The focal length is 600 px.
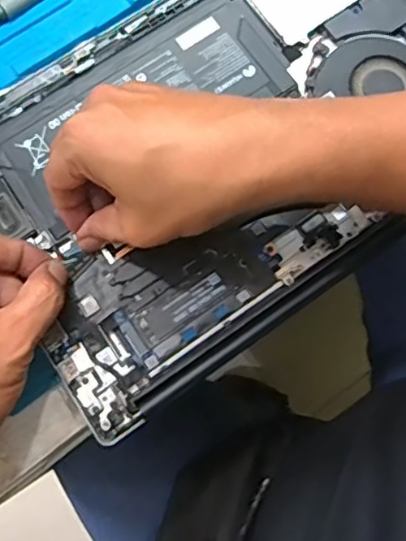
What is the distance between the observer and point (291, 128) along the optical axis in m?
0.28

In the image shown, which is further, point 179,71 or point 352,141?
point 179,71

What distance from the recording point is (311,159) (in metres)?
0.28

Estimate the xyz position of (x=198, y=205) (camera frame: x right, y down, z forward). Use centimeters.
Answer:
(-0.2, -3.2, 28.7)

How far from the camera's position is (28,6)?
40.8 cm

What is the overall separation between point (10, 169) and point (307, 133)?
0.664ft

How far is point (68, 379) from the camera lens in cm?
36.4

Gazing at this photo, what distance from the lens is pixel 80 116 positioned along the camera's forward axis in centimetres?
29.3

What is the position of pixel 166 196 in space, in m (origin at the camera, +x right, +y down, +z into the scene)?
(-0.018, -0.035, 0.286)

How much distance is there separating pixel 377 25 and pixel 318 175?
183 mm

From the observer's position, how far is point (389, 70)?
1.295ft

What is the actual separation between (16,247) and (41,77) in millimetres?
127

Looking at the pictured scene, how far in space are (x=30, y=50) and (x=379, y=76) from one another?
0.24 m

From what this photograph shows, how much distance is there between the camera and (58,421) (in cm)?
37.7

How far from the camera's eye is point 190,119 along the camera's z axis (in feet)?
0.93

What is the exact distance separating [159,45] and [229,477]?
335 millimetres

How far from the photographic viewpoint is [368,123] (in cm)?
27.9

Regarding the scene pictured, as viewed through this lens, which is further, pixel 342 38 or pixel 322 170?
pixel 342 38

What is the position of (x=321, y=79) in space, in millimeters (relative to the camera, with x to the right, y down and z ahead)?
(79, -127, 393)

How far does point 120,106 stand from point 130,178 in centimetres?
3.8
